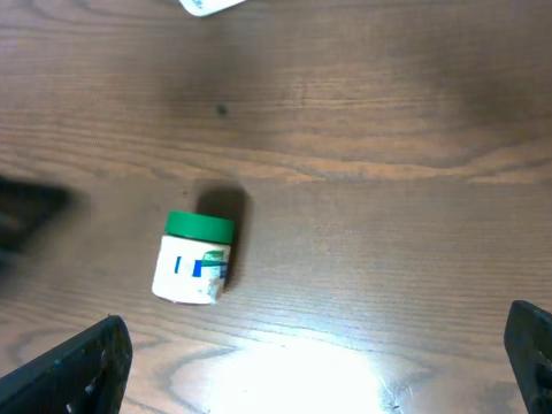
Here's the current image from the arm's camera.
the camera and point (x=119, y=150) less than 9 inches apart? No.
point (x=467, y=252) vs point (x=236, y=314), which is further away Point (x=236, y=314).
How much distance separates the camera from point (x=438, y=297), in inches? 13.4 inches.
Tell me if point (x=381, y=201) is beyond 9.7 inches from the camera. Yes.
